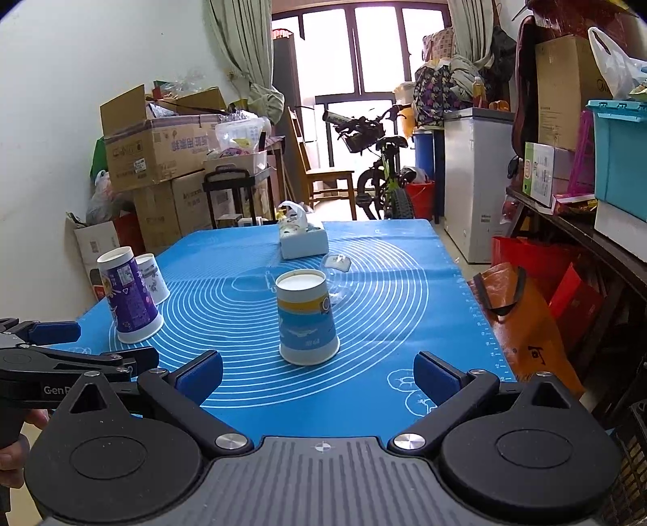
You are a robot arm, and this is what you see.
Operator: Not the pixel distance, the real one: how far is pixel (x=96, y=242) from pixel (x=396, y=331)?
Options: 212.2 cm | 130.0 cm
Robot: 130.0 cm
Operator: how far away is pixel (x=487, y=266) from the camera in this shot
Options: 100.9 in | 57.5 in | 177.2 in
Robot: 57.5 in
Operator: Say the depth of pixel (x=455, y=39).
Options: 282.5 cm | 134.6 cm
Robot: 134.6 cm
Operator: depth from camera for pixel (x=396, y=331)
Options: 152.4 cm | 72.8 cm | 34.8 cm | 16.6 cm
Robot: 34.8 cm
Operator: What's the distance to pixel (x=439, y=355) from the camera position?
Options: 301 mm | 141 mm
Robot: 301 mm
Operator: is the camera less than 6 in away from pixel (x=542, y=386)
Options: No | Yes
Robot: Yes
